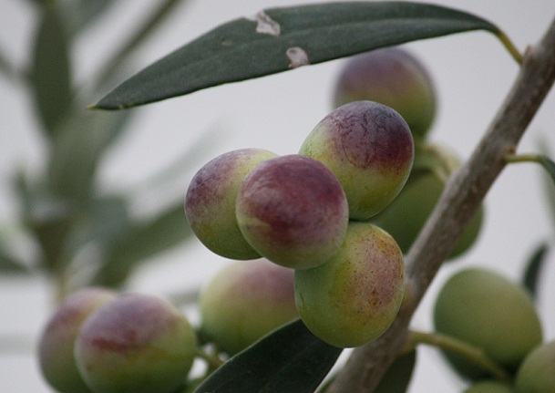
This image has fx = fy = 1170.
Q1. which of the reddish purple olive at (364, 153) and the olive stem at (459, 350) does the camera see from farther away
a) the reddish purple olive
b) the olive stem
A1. b

